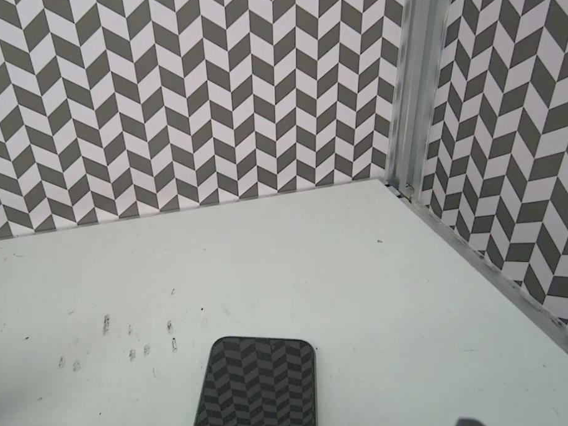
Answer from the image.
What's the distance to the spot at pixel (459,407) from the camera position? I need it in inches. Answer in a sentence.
From where the picture was taken, the spot at pixel (459,407) is about 10.4in away.

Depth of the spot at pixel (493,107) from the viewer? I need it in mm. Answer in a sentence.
The camera is separated from the spot at pixel (493,107) by 417mm.

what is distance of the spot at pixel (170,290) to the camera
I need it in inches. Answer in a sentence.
The spot at pixel (170,290) lies at roughly 13.6in from the camera.

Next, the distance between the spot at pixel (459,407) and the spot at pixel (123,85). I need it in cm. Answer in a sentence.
The 3D distance between the spot at pixel (459,407) and the spot at pixel (123,85) comes to 38.7cm.

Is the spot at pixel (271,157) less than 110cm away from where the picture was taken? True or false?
True

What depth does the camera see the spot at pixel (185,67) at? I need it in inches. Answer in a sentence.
In this image, the depth of the spot at pixel (185,67) is roughly 16.8in.

